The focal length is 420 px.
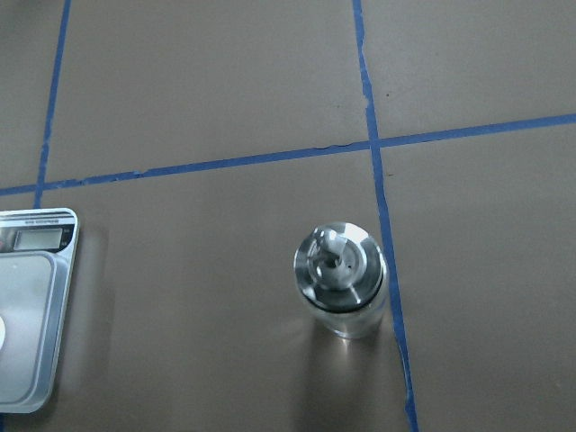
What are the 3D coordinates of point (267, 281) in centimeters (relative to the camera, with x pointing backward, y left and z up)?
(-41.3, 2.1, -6.6)

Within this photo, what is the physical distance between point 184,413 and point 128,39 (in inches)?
18.15

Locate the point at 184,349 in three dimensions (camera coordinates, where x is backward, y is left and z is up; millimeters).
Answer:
(-405, 102, -131)

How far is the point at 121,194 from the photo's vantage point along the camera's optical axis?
47.3 cm

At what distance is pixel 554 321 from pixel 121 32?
596 mm

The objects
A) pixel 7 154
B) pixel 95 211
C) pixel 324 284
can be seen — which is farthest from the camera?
pixel 7 154

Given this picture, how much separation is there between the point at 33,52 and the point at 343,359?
0.568m

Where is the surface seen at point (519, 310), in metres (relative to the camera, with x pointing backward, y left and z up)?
(-0.367, -0.204, -0.085)

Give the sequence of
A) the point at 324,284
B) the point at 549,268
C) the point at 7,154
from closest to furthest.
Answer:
the point at 324,284, the point at 549,268, the point at 7,154

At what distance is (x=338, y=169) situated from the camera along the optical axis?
1.442ft

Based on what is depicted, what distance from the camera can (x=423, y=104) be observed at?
17.63 inches

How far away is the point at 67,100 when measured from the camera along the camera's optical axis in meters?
0.532

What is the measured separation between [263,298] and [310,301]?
0.175 metres

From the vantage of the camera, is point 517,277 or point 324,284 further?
point 517,277

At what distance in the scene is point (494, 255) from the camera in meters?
0.386

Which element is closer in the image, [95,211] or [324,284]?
[324,284]

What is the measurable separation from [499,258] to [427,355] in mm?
112

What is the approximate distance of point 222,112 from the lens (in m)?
0.487

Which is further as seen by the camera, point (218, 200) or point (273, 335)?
point (218, 200)

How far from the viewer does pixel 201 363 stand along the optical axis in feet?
1.307

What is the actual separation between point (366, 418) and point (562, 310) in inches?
7.65

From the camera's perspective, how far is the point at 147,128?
497 mm

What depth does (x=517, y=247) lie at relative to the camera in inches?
15.15
